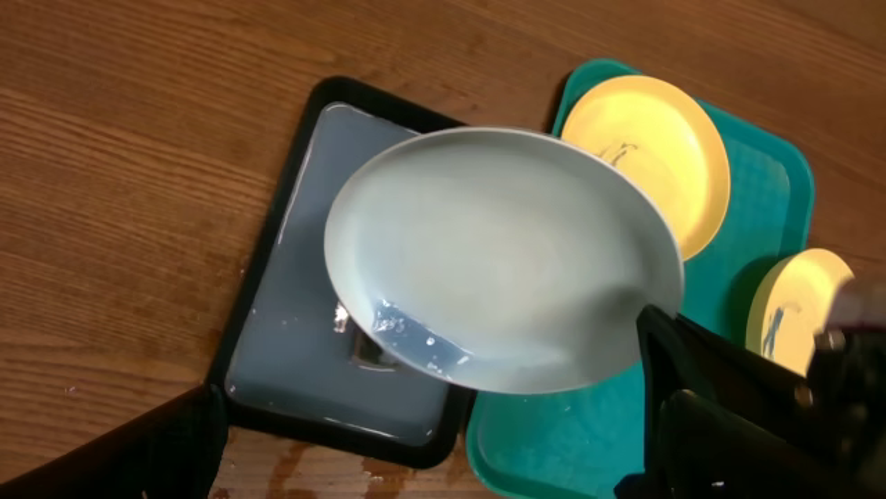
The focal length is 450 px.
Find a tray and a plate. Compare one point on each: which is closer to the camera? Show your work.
Tray: at (555, 444), depth ≈ 40.2 cm
Plate: at (638, 124), depth ≈ 44.8 cm
Comparison: 40.2 < 44.8
Closer: tray
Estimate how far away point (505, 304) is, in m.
0.26
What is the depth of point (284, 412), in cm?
35.0
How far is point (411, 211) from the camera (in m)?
0.23
